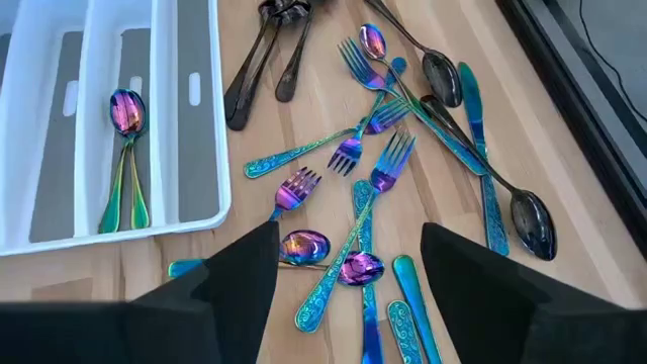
[request] Order the spot at pixel (147,256) and the spot at pixel (211,279) by distance to the camera: which is closest?
1) the spot at pixel (147,256)
2) the spot at pixel (211,279)
[reply] 2
[request] What distance separates the spot at pixel (451,98) from the camera?
1) 18cm
2) 36cm
[reply] 2
[request] Calculate the distance from the spot at pixel (479,200) to the spot at pixel (516,327).
1) 114cm
2) 57cm
3) 28cm
4) 14cm
[reply] 3
[request] Estimate the camera's range to the spot at pixel (516,327).
1) 13cm
2) 6cm
[reply] 2
[request] At what distance from the camera does the spot at pixel (455,208) appear?
1) 31cm
2) 56cm
[reply] 1
[request] The spot at pixel (479,200) is how far from the camera?
1) 32cm
2) 9cm
3) 61cm
4) 17cm
[reply] 1
[request] For the log: distance between the spot at pixel (211,279) and the spot at pixel (147,256)?
1) 87cm
2) 46cm
3) 164cm
4) 25cm
[reply] 4
[request] Distance of the spot at pixel (247,129) from the lens?
1) 60cm
2) 18cm
3) 33cm
[reply] 3
